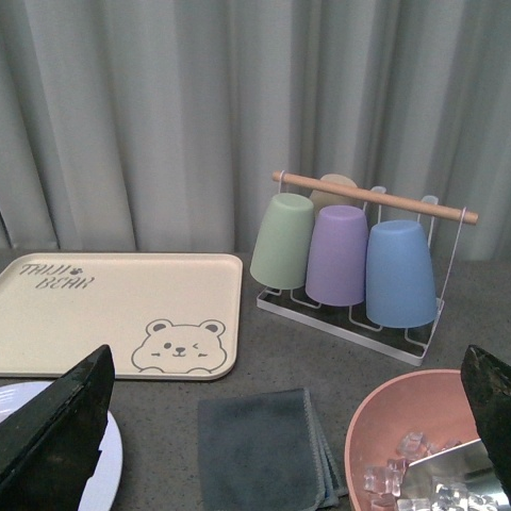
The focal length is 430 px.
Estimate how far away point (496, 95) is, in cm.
61.9
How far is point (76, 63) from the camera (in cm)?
58.3
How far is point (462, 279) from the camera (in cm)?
67.2
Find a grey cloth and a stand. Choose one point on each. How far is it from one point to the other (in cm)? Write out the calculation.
Grey cloth: at (265, 448), depth ≈ 40.4 cm
Stand: at (338, 328), depth ≈ 55.3 cm
Offset in the image plane ≈ 13.7 cm
Depth offset = 55.3 - 40.4 = 14.9 cm
Total distance = √(offset in the image plane² + depth offset²) = √(13.7² + 14.9²) = 20.2 cm
